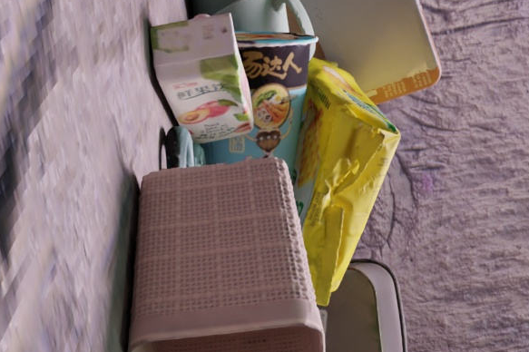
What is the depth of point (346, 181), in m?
0.704
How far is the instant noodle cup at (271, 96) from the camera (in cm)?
67.9
